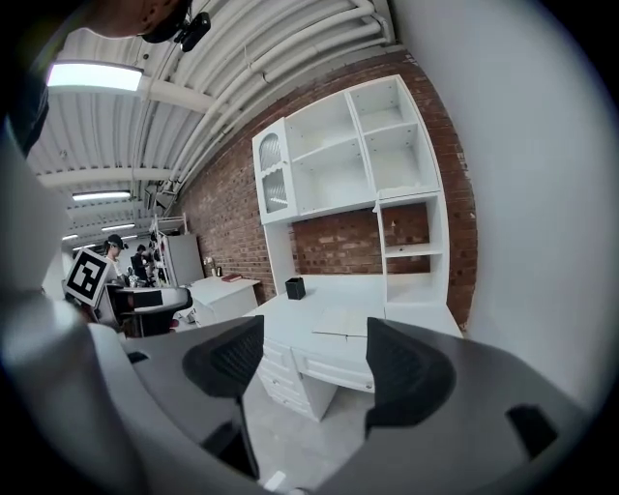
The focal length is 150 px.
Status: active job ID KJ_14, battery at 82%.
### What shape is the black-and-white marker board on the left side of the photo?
Square

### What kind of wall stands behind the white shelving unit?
A brick wall stands behind the white shelving unit.

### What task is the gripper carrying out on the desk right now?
No clear task can be made out, as the gripper is open and just faces a white desk.

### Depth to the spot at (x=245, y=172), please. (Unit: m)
about 1.44 m

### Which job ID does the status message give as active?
The active job ID is KJ_14.

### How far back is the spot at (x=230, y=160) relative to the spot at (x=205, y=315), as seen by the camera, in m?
about 0.22 m

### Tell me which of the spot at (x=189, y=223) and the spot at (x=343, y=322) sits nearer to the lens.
the spot at (x=343, y=322)

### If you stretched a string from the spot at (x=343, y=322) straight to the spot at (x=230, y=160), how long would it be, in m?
about 2.09 m

